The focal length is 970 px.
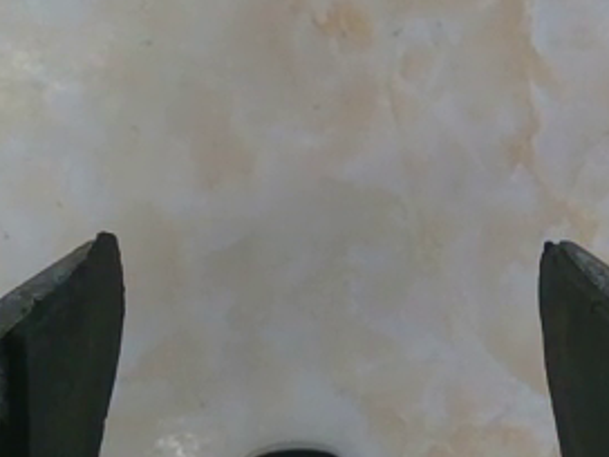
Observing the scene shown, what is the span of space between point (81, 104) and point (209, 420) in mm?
87

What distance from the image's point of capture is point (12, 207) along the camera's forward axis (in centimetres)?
24.4

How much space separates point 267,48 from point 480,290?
0.289ft

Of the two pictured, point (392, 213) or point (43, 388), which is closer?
point (43, 388)

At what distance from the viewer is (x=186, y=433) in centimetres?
25.6

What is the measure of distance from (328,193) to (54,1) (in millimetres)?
86

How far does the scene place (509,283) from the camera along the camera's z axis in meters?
0.27

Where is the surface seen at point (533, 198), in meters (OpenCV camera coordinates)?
(0.065, -0.009, 0.270)

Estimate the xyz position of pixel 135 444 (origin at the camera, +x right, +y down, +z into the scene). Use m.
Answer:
(-0.042, 0.054, 0.253)

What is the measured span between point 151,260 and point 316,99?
0.197 ft

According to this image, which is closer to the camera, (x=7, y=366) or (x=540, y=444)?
(x=7, y=366)

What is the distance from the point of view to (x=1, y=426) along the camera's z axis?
0.10 meters

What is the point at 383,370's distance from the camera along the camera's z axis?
265mm

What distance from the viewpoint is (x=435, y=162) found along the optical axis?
264 millimetres

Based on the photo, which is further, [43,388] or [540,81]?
[540,81]

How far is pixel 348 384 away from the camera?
0.26 meters

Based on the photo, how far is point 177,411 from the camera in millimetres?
255

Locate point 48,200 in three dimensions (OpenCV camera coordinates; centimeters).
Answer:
(-6.3, -0.8, 24.5)

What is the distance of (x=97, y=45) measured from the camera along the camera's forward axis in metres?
0.25

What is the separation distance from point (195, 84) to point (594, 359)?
15.6 centimetres

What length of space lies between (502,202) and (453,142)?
2.2 centimetres
